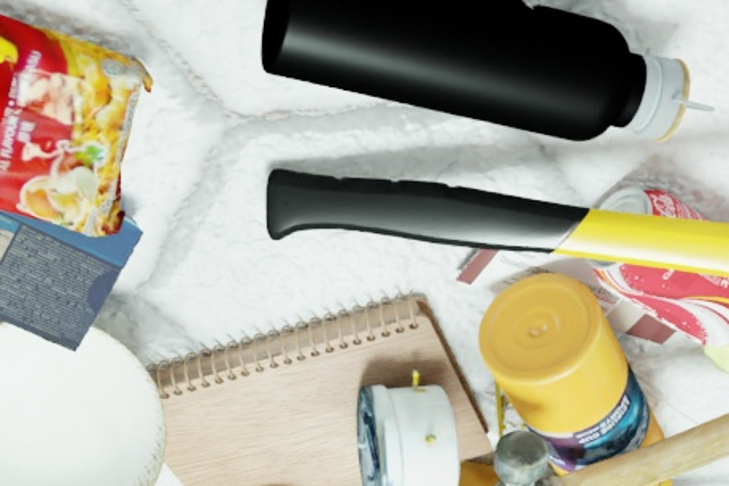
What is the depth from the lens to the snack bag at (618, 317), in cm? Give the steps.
Edge pixels: (459, 264), (673, 331)
Physical span across the line of sight ~ 13.8 cm
Span in the image = sqrt((673 - 459)**2 + (331 - 264)**2) = 224 px
Focal length ~ 1460 px
Distance = focal length * physical span / span in the image = 1460 * 13.8 / 224 = 89.9 cm
